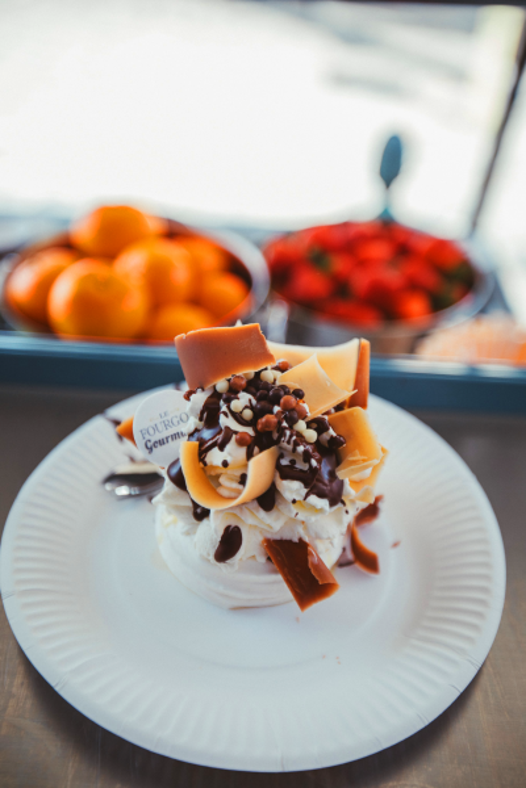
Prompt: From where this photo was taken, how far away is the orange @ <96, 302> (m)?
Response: Roughly 0.519m from the viewpoint.

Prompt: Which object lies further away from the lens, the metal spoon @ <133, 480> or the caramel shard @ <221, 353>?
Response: The metal spoon is further.

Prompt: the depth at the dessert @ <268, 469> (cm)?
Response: About 36.7cm from the camera.

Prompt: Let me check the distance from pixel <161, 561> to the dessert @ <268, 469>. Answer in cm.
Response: About 8.8cm apart.

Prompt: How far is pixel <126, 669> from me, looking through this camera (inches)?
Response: Depth: 14.3in.

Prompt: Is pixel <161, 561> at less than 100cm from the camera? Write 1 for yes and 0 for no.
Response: 1

